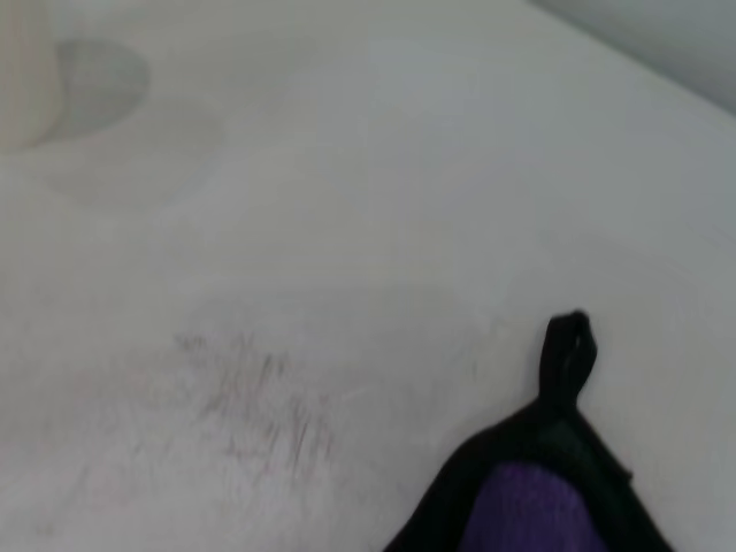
Roughly how far is pixel (117, 443) from pixel (184, 48) in the actual scene, in centimetres?
=> about 21.0 cm
Give me the depth of pixel (582, 43). In centimetres, please.
=> about 37.2 cm
Quick one: depth of pixel (117, 443), in centimetres?
=> about 21.9 cm
In this image, is pixel (112, 398) over 30 cm away from the camera? Yes or no?
=> no
How much distance separates the camera from pixel (237, 530), in centimetres?
=> about 20.4 cm
